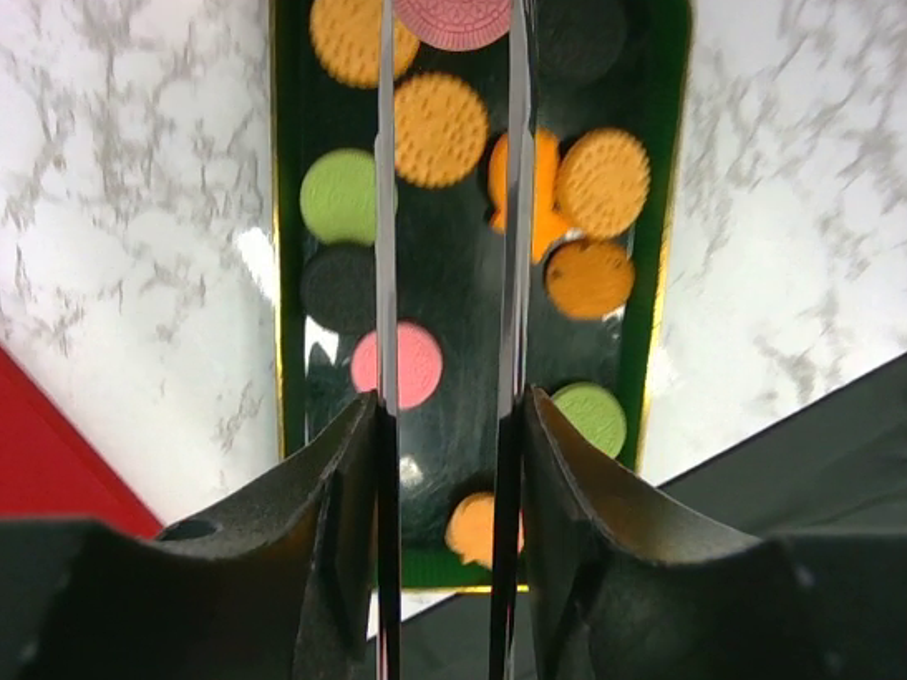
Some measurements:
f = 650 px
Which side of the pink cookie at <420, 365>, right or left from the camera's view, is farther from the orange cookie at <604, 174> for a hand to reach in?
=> left
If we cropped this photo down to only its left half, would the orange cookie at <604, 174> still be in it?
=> no
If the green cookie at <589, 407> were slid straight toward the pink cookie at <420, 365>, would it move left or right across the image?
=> left
